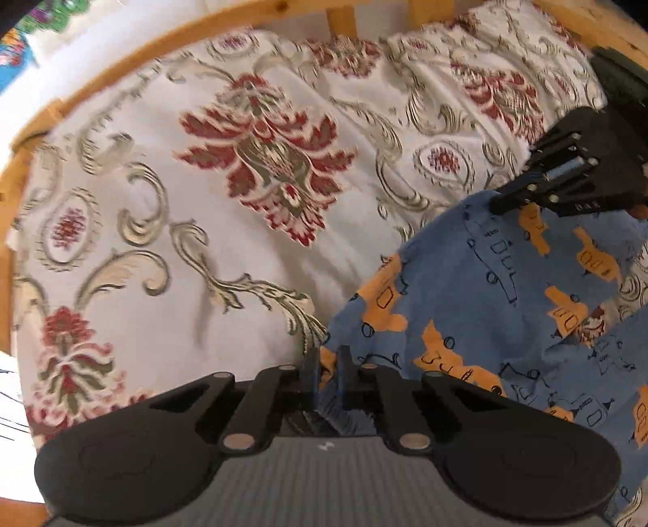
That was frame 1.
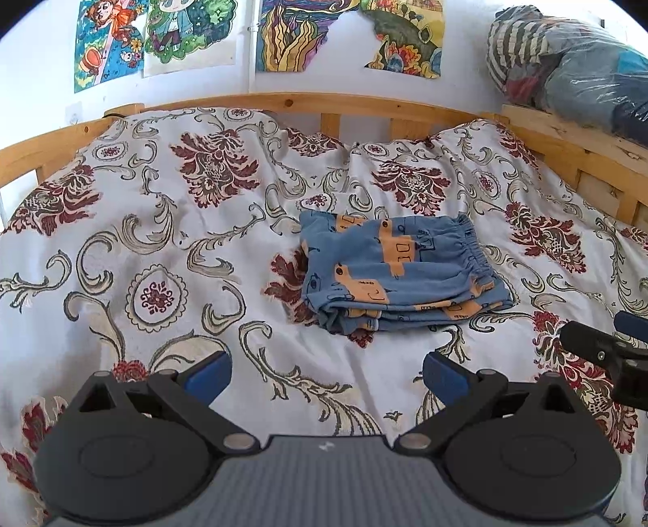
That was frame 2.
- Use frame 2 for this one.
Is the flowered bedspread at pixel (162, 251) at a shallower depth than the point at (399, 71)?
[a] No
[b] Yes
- [b]
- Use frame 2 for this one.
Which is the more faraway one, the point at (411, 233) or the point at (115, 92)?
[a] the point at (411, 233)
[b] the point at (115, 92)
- [b]
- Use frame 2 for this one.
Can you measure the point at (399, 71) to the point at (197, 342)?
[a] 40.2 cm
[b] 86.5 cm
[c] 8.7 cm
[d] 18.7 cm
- [b]
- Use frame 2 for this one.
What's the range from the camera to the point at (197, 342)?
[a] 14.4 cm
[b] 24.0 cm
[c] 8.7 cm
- [b]
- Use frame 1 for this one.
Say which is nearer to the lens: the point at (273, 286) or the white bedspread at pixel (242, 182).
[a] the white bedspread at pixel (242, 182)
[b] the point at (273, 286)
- [b]
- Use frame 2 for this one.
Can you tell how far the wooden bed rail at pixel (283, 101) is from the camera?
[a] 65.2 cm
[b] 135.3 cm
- [a]
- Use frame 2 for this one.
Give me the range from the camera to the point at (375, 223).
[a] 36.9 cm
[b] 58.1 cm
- [a]
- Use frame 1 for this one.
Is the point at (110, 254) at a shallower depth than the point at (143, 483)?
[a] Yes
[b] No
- [b]
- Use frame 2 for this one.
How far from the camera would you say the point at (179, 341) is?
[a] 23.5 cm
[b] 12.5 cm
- [a]
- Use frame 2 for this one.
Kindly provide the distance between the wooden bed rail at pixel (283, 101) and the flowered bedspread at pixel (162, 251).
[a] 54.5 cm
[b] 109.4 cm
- [a]
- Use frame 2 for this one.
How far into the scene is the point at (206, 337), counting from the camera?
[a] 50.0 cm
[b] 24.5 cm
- [b]
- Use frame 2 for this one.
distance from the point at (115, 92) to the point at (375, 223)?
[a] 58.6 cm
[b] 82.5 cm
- [b]
